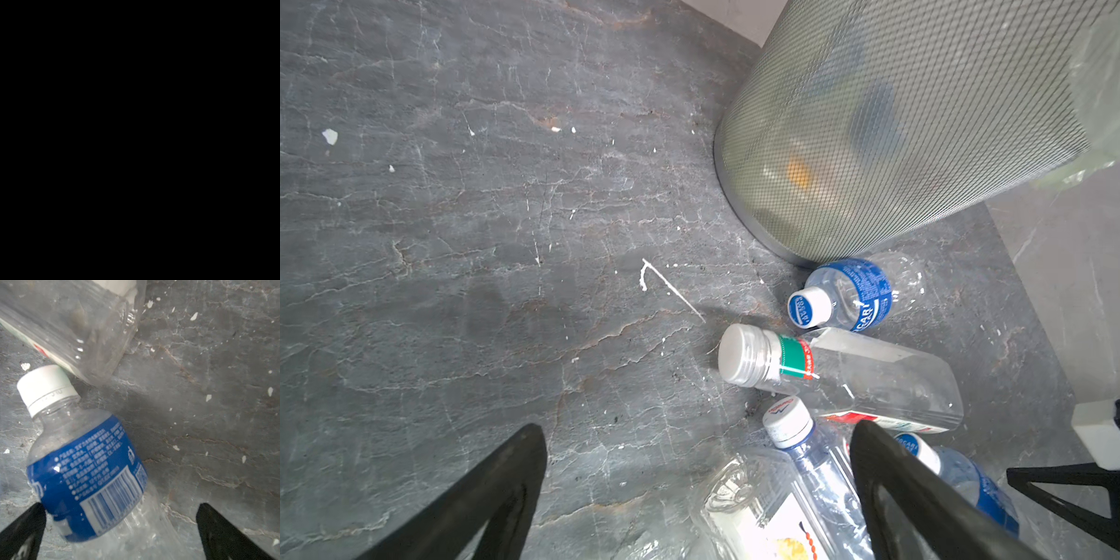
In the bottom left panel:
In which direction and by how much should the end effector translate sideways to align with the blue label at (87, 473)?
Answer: 0.6 inches left or so.
